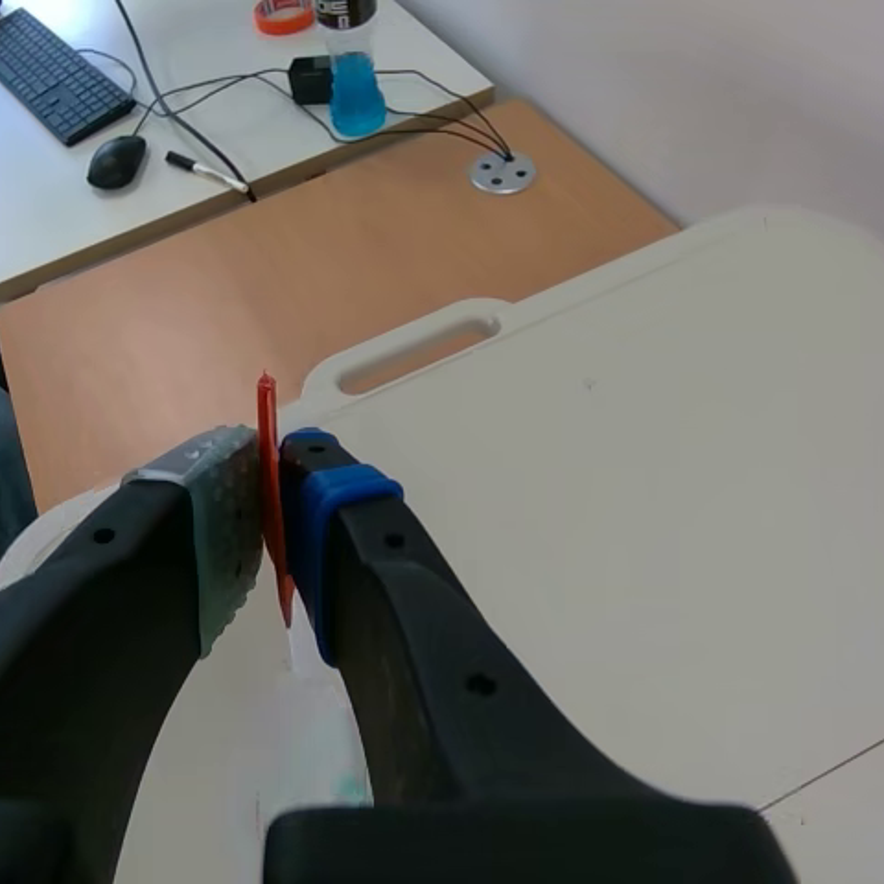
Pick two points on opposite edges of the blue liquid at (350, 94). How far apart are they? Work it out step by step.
Physical span ≈ 5.9 cm
Endpoints: (332, 98), (379, 90)
Apparent span = √((379 - 332)² + (98 - 90)²) = 48 px
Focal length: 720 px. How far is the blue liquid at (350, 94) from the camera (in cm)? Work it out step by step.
Distance = focal length · physical span / apparent span = 720 · 5.9 / 48 = 88.5 cm
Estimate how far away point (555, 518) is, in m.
0.354
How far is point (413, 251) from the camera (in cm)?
79.0
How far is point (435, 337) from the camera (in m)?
0.440
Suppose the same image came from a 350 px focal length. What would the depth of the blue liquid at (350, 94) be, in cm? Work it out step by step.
Distance = focal length · physical span / apparent span = 350 · 5.9 / 48 = 43.0 cm
